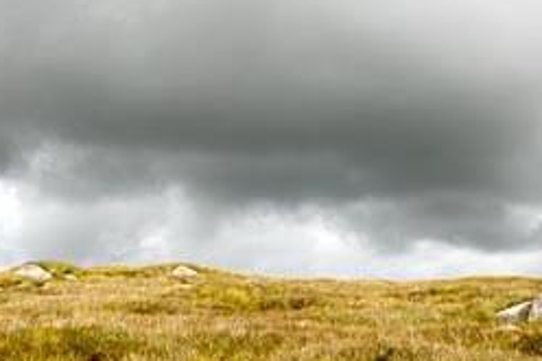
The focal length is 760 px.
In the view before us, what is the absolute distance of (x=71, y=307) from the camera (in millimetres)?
20956

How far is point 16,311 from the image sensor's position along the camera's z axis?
1971 centimetres

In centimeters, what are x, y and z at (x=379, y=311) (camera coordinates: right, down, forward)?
(280, 340, 1932)

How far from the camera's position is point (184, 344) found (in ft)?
38.9

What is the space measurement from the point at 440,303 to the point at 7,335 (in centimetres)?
1562

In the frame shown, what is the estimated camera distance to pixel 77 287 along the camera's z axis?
3582 cm

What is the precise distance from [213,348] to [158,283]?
27.2 meters

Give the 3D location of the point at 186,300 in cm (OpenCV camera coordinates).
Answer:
(-252, 371, 2344)

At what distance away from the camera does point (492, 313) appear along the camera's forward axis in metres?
19.0

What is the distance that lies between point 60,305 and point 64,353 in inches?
426

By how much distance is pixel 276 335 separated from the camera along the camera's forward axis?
12995 mm

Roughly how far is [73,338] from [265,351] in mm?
3247

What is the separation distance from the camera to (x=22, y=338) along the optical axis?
1246 cm

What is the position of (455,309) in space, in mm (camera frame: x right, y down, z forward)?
(5079, 3553, 20359)

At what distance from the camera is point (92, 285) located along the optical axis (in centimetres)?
3677

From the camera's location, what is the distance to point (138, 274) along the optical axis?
54398mm
